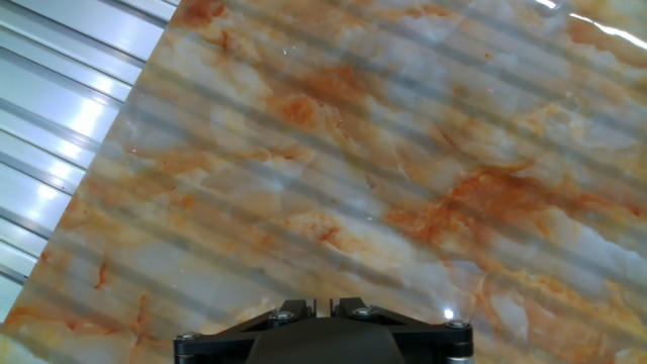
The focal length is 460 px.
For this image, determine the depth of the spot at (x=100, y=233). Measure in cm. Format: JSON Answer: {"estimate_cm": 37.2}
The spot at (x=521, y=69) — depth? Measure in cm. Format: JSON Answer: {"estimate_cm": 39.2}
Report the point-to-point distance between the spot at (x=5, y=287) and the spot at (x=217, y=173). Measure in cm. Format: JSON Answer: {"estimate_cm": 19.2}
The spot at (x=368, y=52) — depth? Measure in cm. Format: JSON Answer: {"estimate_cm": 39.3}
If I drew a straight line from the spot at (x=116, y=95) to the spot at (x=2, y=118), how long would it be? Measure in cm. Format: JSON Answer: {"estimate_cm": 9.8}
